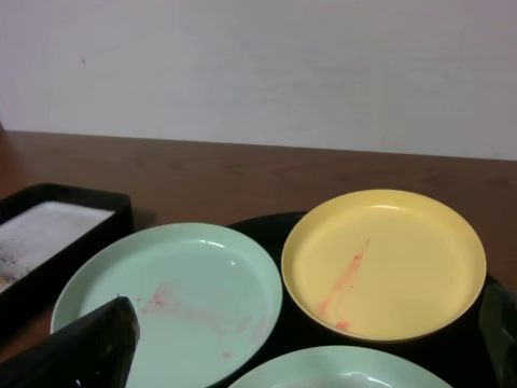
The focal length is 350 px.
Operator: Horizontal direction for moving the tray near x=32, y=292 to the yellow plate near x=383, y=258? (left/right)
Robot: right
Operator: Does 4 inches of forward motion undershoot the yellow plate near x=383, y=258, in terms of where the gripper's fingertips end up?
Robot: Yes
